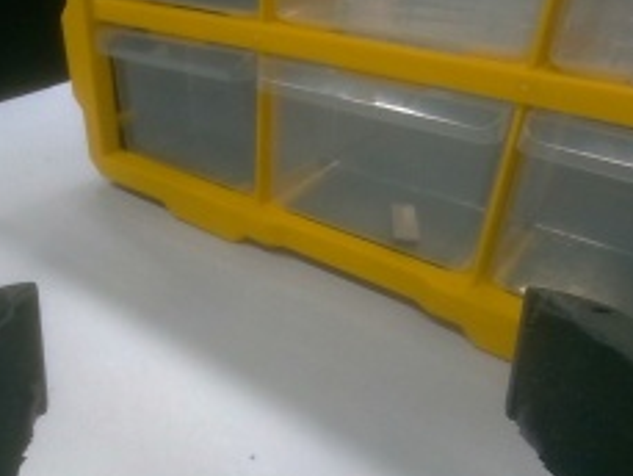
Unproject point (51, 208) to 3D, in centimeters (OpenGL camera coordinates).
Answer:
(-16.8, 1.9, -36.2)

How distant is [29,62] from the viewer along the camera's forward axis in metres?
0.534

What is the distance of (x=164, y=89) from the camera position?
345mm

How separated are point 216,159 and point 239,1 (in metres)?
0.086

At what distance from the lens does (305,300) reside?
0.996 feet

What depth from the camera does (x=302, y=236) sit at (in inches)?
12.53

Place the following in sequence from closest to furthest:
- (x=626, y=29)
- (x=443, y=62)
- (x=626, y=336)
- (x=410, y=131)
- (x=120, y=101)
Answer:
(x=626, y=336) → (x=626, y=29) → (x=443, y=62) → (x=410, y=131) → (x=120, y=101)

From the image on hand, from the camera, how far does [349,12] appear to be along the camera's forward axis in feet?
0.884

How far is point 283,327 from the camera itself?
0.933 ft

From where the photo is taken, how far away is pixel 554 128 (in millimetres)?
234

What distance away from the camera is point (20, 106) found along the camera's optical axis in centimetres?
50.6

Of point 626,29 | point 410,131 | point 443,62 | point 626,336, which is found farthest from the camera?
point 410,131

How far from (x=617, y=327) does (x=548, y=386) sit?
0.043 ft

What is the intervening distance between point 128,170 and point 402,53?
0.633 ft

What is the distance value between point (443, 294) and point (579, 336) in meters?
0.195

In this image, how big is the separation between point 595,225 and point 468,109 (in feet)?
0.216

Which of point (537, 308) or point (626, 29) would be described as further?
point (626, 29)

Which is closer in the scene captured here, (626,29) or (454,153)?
(626,29)

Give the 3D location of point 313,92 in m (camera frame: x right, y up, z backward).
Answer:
(-0.002, 0.065, -0.277)

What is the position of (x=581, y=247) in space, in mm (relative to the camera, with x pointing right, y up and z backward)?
(103, -4, -256)

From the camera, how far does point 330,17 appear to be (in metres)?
0.274

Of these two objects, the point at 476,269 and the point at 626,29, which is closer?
the point at 626,29

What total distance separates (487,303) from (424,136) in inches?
3.02
